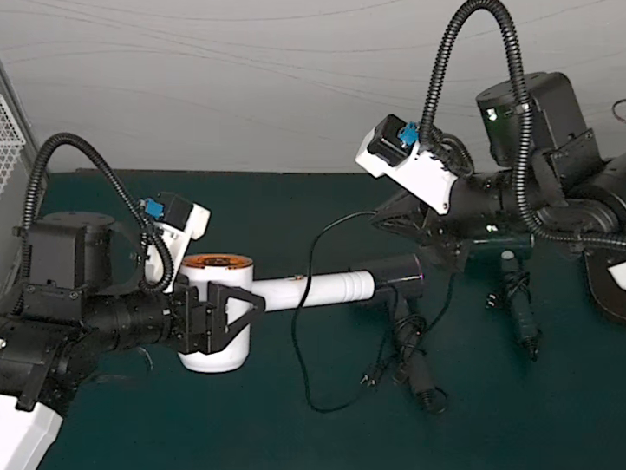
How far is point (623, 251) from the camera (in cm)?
43.8
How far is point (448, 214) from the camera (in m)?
0.56
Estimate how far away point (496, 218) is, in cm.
54.1
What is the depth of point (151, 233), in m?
0.59
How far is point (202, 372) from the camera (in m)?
0.65
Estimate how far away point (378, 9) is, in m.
1.02
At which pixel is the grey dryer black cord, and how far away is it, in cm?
(367, 378), 95.5 cm
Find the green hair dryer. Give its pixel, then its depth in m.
(531, 325), 0.992 m
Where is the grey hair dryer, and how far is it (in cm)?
(408, 323), 97.8 cm
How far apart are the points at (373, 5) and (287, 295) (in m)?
0.55
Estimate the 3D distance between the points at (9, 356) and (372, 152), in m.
0.32
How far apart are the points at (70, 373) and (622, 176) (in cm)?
42.5
